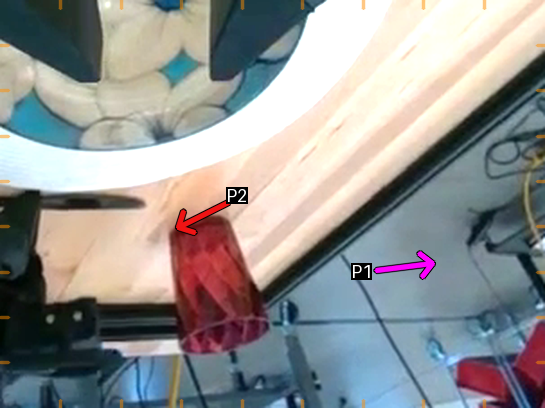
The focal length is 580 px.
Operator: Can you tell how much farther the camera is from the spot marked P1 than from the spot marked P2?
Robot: 111.5 inches
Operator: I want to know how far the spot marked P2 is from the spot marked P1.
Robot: 118.6 inches
